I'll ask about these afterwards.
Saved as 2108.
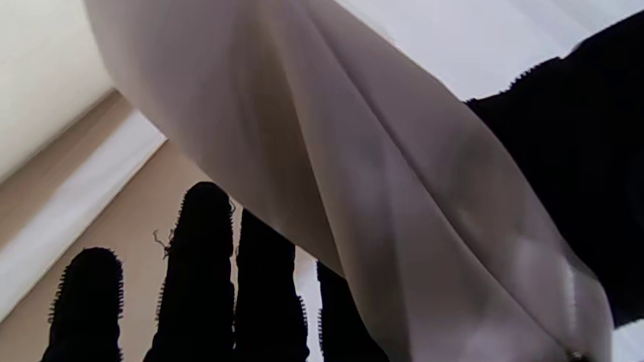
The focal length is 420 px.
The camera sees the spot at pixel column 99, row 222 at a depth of 419 millimeters.
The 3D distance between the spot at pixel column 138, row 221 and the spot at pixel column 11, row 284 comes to 125 millimeters.
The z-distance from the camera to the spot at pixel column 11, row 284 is 382 millimeters.
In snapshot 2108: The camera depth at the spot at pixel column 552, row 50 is 543 millimeters.
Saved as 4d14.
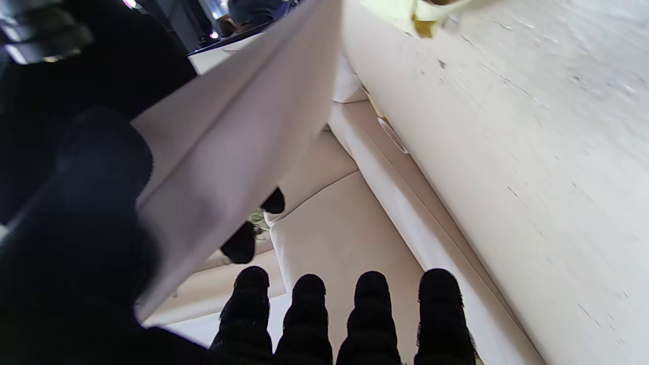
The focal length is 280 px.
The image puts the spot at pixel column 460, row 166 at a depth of 393 millimeters.
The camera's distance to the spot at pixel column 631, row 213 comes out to 182 millimeters.
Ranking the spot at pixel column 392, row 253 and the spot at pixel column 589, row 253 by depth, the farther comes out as the spot at pixel column 392, row 253.
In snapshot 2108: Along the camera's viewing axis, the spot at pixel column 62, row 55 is 291 millimeters out.
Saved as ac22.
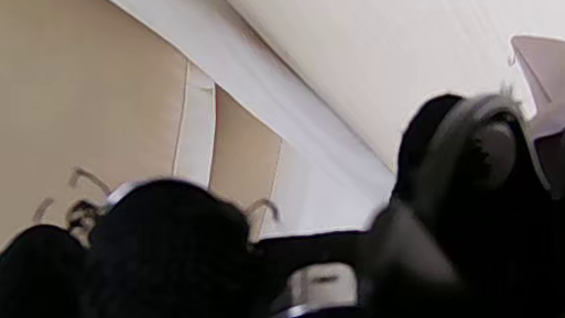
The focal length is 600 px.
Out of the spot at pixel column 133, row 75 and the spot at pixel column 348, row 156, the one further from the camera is the spot at pixel column 348, row 156.
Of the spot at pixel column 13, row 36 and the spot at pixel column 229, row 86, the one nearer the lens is the spot at pixel column 13, row 36.
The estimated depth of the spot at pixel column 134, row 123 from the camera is 460 millimeters.
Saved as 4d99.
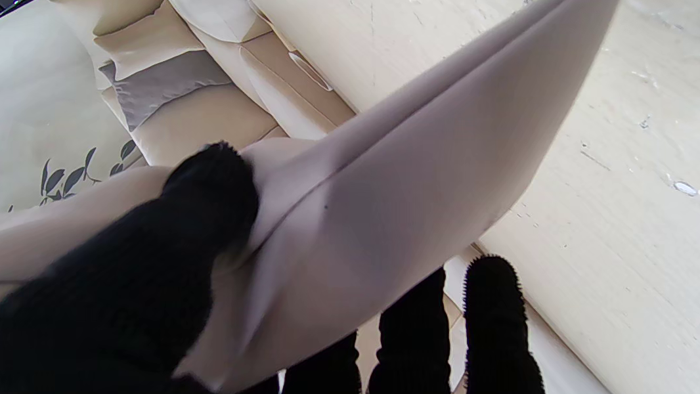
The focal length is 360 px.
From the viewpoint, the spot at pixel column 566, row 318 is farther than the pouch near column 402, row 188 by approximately 288 millimeters.
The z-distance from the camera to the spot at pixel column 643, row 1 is 143 millimeters.
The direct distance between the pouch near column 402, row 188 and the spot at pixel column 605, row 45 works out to 141 millimeters.
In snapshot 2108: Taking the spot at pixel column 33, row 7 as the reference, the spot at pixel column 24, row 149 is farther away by 121 millimeters.
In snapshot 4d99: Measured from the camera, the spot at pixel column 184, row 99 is 625 millimeters away.
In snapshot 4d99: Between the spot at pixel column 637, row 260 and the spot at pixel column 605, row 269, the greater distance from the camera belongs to the spot at pixel column 605, row 269.
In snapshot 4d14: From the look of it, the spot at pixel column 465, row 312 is 383 millimeters from the camera.
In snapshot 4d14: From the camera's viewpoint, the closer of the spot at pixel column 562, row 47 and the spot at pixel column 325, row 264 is the spot at pixel column 562, row 47.
